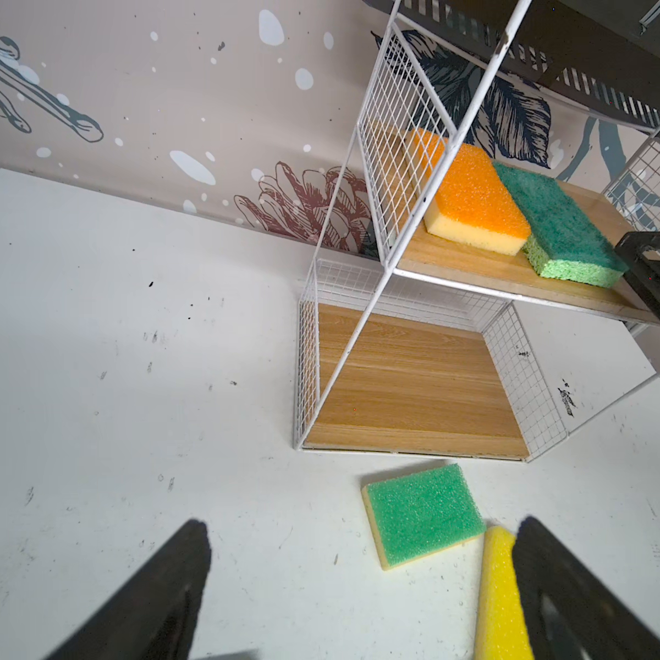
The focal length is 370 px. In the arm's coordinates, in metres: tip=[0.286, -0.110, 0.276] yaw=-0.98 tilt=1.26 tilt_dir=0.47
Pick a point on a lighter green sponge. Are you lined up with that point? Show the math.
Lighter green sponge: at (421, 507)
Where the gripper would land if it went straight down: (230, 652)
Error right in the image ≈ 0.161 m
Error up in the image ≈ 0.106 m
Image right, in the arm's axes = (cos(yaw), sin(yaw)) = (cos(-0.98), sin(-0.98)) = (0.557, -0.830)
Image up, in the arm's axes = (-sin(yaw), cos(yaw)) = (0.830, 0.557)
Move = error right × image right + error up × image up = 0.161 × (0.557, -0.830) + 0.106 × (0.830, 0.557) = (0.178, -0.075) m
New position = tip + move = (0.286, -0.110) + (0.178, -0.075) = (0.464, -0.185) m
Length of the move = √(0.178² + (-0.075)²) = 0.193 m
Lined up (within 0.02 m)? 0.193 ≥ 0.02, so no
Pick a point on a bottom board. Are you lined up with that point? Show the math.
Bottom board: at (417, 397)
Where the gripper would land if it went straight down: (230, 652)
Error right in the image ≈ 0.176 m
Error up in the image ≈ 0.231 m
Image right, in the arm's axes = (cos(yaw), sin(yaw)) = (cos(-0.98), sin(-0.98)) = (0.557, -0.830)
Image up, in the arm's axes = (-sin(yaw), cos(yaw)) = (0.830, 0.557)
Move = error right × image right + error up × image up = 0.176 × (0.557, -0.830) + 0.231 × (0.830, 0.557) = (0.290, -0.017) m
New position = tip + move = (0.286, -0.110) + (0.290, -0.017) = (0.576, -0.127) m
Length of the move = √(0.290² + (-0.017)²) = 0.290 m
Lined up (within 0.02 m)? 0.290 ≥ 0.02, so no
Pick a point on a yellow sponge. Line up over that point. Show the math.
Yellow sponge: at (501, 640)
Where the gripper would land if it went straight down: (230, 652)
Error right in the image ≈ 0.227 m
Error up in the image ≈ 0.009 m
Image right, in the arm's axes = (cos(yaw), sin(yaw)) = (cos(-0.98), sin(-0.98)) = (0.557, -0.830)
Image up, in the arm's axes = (-sin(yaw), cos(yaw)) = (0.830, 0.557)
Move = error right × image right + error up × image up = 0.227 × (0.557, -0.830) + 0.009 × (0.830, 0.557) = (0.134, -0.183) m
New position = tip + move = (0.286, -0.110) + (0.134, -0.183) = (0.420, -0.293) m
Length of the move = √(0.134² + (-0.183)²) = 0.227 m
Already lined up (within 0.02 m)? 0.227 ≥ 0.02, so no
